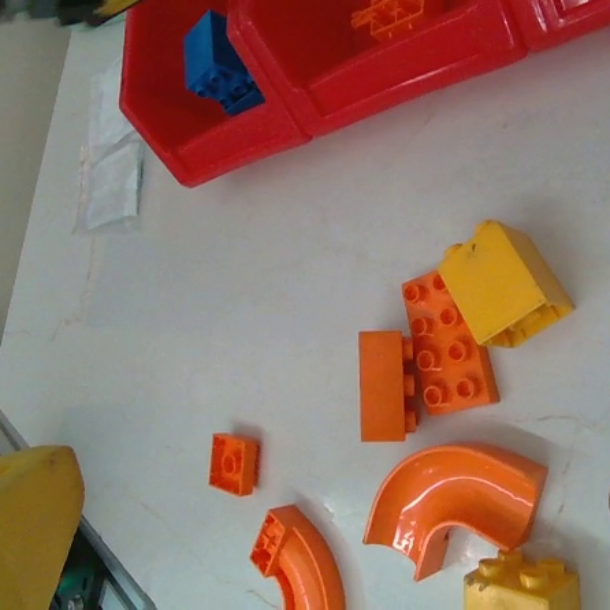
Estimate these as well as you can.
To bring the yellow plastic brick seen at (504,289) to the middle of the view, should the image content be dragged left or right? Return JSON.

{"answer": "left"}

Picture a shutter sliding up over the image from the bottom. Which gets covered first: the curved orange trough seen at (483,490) or the yellow plastic brick seen at (504,289)? Return JSON.

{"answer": "the curved orange trough"}

Suppose the picture is drawn on a screen starting at its top row. Which shows up first, the yellow plastic brick seen at (504,289) or the curved orange trough? Return JSON.

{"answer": "the yellow plastic brick"}

